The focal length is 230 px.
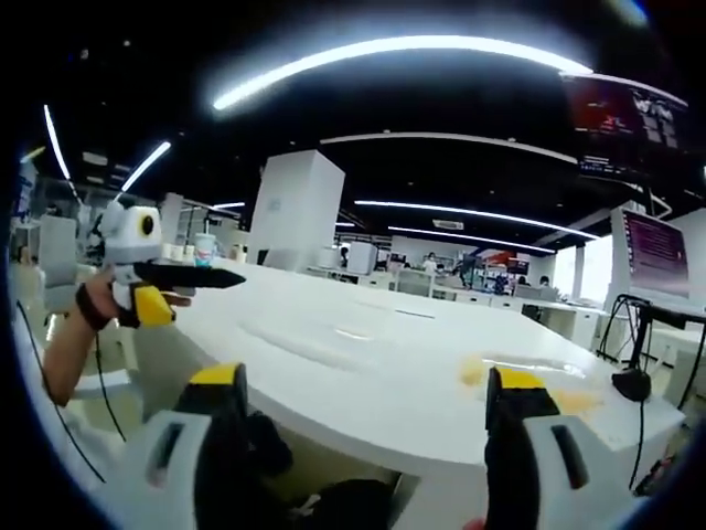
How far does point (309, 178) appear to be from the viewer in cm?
333.3

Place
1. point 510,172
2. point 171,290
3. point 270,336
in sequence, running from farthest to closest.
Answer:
point 510,172
point 270,336
point 171,290

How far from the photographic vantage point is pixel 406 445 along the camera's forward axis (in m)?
0.14

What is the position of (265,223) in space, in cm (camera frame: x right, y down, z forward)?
(-163.0, -74.0, 350.2)

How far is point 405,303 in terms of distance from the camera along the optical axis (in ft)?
3.02

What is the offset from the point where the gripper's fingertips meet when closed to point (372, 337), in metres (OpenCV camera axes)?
(0.002, 0.070, 0.285)

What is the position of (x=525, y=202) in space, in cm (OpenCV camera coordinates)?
(334.2, -138.1, 386.2)

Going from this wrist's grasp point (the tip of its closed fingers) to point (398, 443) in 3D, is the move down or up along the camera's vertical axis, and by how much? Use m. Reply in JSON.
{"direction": "down", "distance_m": 0.076}

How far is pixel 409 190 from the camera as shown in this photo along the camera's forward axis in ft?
15.67

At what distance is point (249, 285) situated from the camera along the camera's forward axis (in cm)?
75.2

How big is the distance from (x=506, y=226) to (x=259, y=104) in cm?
574.6

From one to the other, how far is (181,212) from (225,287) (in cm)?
647.5

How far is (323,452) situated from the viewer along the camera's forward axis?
0.457 feet

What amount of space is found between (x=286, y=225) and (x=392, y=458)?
355.4 centimetres

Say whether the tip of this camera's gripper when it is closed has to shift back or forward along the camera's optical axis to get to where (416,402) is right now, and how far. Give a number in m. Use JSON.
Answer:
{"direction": "forward", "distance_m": 0.074}

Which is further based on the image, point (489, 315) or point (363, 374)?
point (489, 315)

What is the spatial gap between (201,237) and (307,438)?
972 millimetres

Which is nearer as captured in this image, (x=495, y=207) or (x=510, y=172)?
(x=510, y=172)

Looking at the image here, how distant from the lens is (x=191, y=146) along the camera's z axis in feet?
10.12

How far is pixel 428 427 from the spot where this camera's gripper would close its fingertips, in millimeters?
95

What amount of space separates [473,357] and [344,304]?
0.46m

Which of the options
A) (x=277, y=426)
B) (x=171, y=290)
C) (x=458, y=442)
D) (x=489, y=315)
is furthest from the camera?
(x=489, y=315)

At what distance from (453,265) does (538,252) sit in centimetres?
247.1

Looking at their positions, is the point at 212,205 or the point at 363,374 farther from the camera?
the point at 212,205

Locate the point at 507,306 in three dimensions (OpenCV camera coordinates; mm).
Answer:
(1577, 414, 2200)

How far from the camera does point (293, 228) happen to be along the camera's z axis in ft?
10.92

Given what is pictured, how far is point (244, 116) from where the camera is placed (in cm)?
255.8
